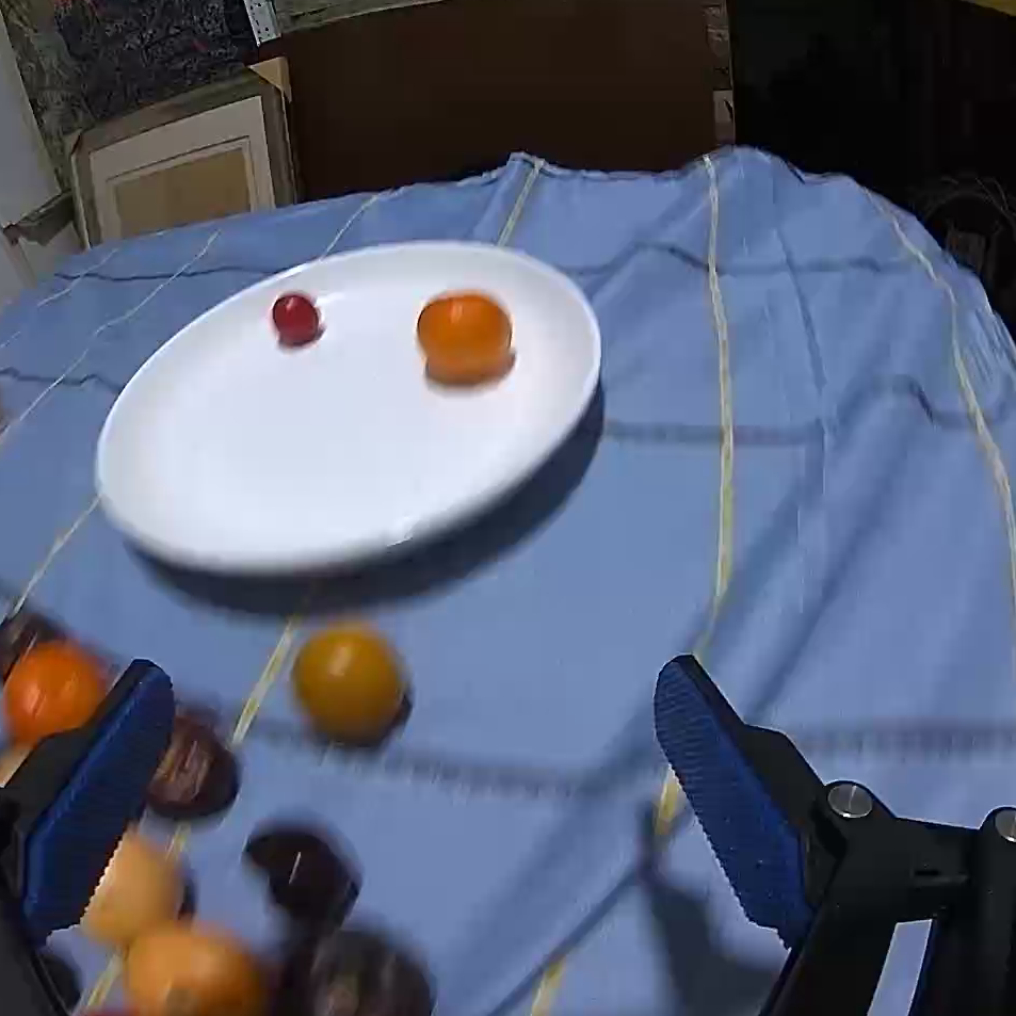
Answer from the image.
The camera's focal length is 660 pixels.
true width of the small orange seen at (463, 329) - 0.04 m.
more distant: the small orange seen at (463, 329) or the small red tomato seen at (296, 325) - The small red tomato.
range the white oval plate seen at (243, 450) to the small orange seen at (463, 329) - 0.13 m.
